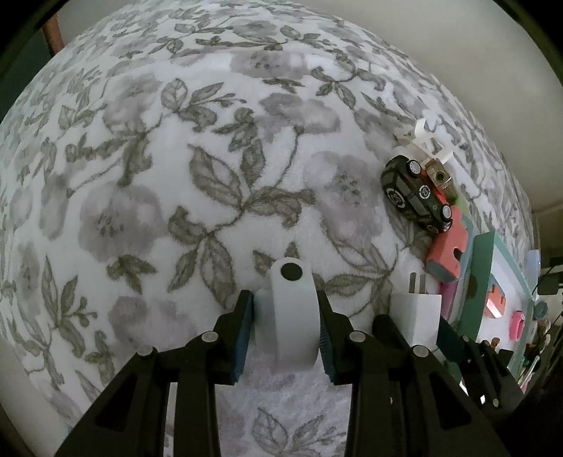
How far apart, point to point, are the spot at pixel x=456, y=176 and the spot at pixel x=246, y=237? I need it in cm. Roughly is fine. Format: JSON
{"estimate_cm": 25}
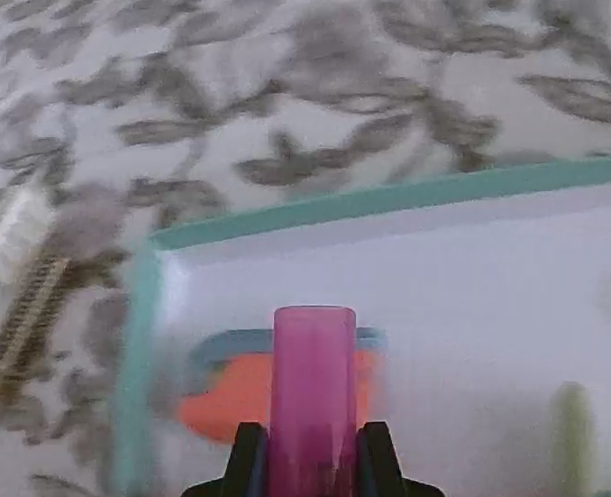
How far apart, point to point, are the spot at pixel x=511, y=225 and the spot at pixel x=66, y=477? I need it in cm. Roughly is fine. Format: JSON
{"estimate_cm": 22}
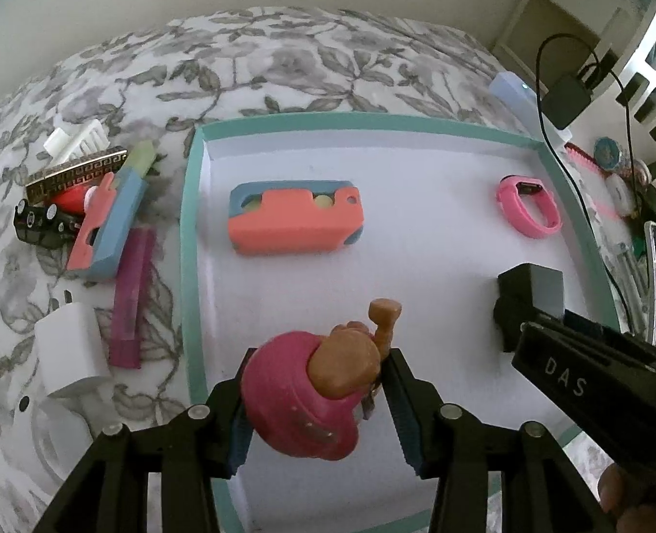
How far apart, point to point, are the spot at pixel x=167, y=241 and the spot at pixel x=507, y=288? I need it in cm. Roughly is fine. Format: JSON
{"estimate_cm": 21}
